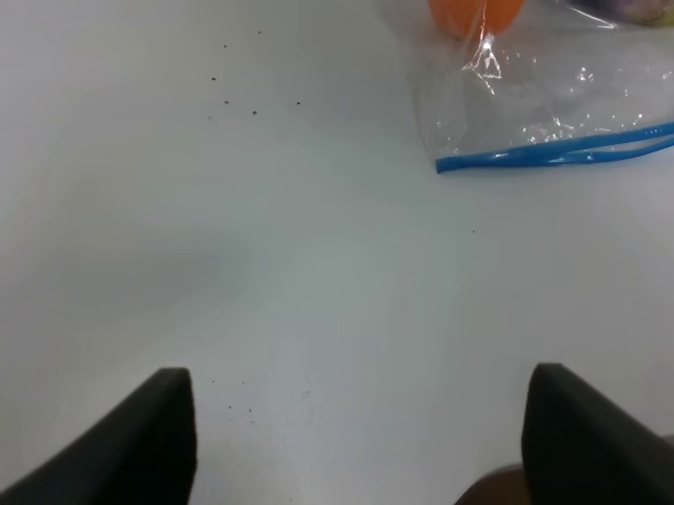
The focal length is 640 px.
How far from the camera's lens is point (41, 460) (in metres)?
0.34

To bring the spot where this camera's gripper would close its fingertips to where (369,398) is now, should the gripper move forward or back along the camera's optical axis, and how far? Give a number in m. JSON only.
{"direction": "forward", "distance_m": 0.237}

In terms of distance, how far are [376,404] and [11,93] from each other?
0.35 m

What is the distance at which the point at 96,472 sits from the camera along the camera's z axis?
0.276 feet

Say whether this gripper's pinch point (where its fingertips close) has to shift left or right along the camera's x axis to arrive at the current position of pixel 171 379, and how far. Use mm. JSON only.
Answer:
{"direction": "left", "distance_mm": 34}

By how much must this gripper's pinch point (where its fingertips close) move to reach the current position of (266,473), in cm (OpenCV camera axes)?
(-4.3, 8.4, 21.4)

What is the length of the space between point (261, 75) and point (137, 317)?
8.48 inches

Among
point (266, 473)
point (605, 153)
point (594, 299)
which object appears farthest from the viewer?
point (605, 153)

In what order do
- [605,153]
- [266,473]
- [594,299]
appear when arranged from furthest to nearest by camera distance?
[605,153], [594,299], [266,473]

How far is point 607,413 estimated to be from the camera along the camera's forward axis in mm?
100

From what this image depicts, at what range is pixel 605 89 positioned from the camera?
19.38 inches

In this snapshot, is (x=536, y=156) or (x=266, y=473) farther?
(x=536, y=156)

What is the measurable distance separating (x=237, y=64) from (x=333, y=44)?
7.8cm

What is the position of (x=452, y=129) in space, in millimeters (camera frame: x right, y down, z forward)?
(80, -93, 468)

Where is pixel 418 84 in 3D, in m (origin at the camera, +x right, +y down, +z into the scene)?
(0.058, -0.132, 0.491)

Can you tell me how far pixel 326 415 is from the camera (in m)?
0.35

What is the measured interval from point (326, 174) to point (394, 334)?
0.13m

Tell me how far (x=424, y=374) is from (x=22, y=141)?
32.1cm

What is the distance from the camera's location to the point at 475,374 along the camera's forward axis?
370 mm

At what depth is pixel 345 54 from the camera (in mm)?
506

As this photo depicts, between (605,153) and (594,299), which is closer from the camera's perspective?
(594,299)

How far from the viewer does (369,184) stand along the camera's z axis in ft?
1.45

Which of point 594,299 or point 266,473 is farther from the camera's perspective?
point 594,299

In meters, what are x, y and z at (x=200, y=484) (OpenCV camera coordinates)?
(-0.074, 0.118, 0.334)

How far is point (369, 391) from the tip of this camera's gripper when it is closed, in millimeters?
244

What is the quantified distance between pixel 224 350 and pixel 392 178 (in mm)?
166

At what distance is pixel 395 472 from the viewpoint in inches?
13.37
